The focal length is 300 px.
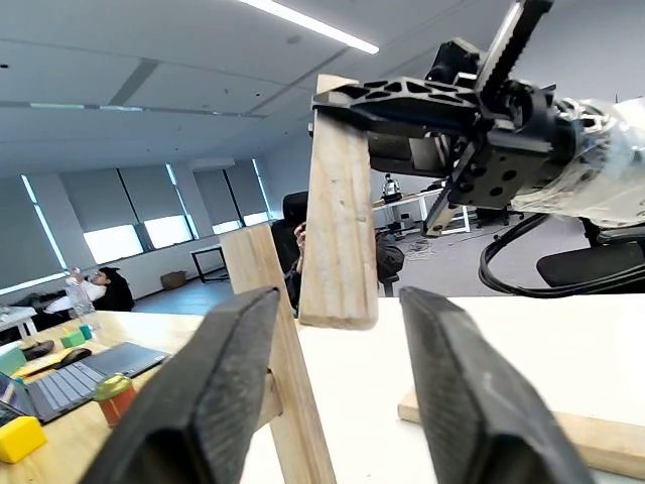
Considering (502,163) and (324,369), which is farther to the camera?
(324,369)

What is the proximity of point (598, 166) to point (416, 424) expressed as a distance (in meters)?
0.275

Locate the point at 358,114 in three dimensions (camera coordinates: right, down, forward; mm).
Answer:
(14, -80, 161)

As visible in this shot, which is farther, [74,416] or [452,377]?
[74,416]

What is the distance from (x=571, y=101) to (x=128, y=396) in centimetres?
64.2

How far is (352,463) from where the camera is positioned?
0.295 meters

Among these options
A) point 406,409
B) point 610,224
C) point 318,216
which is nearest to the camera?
point 318,216

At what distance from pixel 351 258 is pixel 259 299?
2.27 inches

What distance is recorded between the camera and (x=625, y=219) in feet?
0.694

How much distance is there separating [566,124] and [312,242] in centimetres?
17.1

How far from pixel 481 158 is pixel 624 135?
9.9 cm

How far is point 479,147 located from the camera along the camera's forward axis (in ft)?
0.548

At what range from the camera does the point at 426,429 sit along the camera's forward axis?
0.251 feet

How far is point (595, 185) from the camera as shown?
19.3 centimetres

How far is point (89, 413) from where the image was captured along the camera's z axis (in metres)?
0.542

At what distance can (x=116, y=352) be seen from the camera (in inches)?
31.48

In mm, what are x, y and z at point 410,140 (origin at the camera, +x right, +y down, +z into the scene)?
(53, -84, 206)

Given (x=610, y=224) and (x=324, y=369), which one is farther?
(x=324, y=369)

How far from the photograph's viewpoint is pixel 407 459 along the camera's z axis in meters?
0.285

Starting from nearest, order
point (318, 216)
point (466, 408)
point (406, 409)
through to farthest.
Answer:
point (466, 408) → point (318, 216) → point (406, 409)

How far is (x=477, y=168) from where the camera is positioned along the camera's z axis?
0.175 meters

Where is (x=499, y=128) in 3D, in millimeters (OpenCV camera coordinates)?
(90, -74, 164)

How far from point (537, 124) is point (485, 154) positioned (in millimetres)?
33
